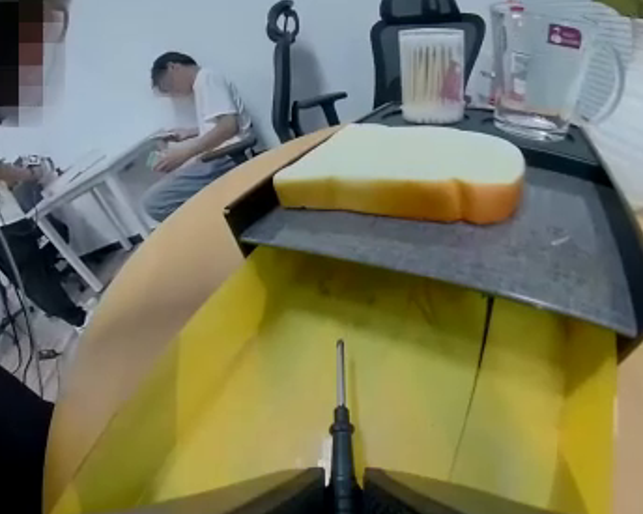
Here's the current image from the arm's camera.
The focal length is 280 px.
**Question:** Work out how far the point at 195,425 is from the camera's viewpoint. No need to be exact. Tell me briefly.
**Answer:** It's roughly 5 inches from the lens.

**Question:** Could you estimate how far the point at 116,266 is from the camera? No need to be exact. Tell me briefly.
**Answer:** Around 82 inches.

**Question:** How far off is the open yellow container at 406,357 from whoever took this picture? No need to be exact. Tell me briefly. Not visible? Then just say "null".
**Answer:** Maybe 6 inches.

